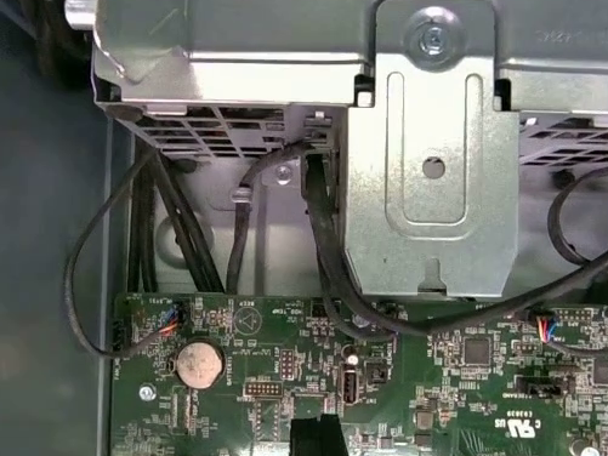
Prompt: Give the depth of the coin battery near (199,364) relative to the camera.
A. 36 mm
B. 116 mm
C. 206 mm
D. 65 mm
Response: C. 206 mm

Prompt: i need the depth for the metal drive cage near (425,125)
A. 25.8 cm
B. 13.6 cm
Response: B. 13.6 cm

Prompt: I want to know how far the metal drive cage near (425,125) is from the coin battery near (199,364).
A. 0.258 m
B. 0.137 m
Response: B. 0.137 m

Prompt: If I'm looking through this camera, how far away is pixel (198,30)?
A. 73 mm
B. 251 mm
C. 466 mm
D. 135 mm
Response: D. 135 mm

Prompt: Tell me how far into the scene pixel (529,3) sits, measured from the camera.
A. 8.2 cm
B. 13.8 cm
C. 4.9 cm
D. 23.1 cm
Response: B. 13.8 cm

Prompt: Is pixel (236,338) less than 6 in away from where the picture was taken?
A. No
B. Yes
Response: A. No

